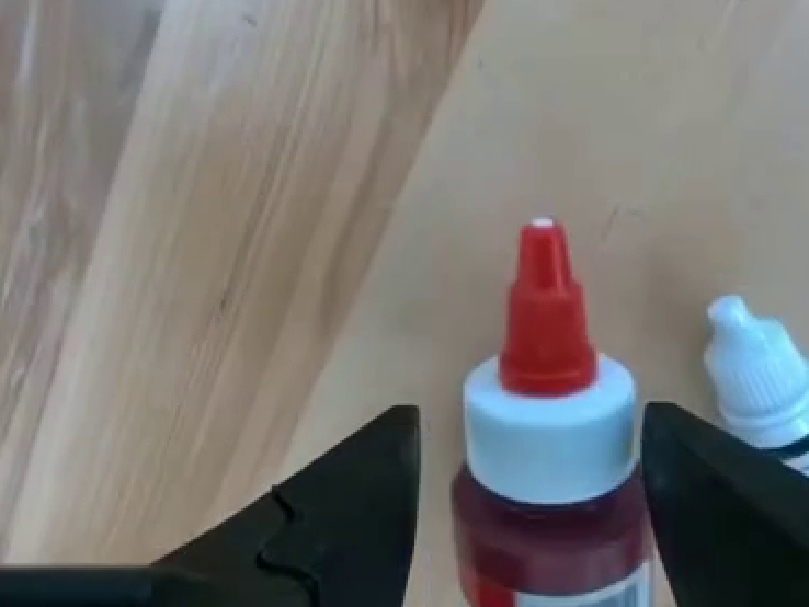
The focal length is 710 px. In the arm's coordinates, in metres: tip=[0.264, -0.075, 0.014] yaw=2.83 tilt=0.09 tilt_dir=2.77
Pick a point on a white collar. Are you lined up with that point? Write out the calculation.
White collar: pixel (551, 437)
Spot straight below the gripper: (537, 439)
Error right in the image ≈ 0.001 m
Error up in the image ≈ 0.004 m
Image right, in the arm's axes = (cos(yaw), sin(yaw)) = (cos(2.83), sin(2.83)) = (-0.952, 0.307)
Image up, in the arm's axes = (-sin(yaw), cos(yaw)) = (-0.307, -0.952)
Move = error right · image right + error up · image up = 0.001 · (-0.952, 0.307) + 0.004 · (-0.307, -0.952) = (-0.002, -0.004) m
New position = tip + move = (0.264, -0.075) + (-0.002, -0.004) = (0.262, -0.079) m
Length of the move = √((-0.002)² + (-0.004)²) = 0.004 m
Lined up (within 0.02 m)? 0.004 < 0.02, so yes
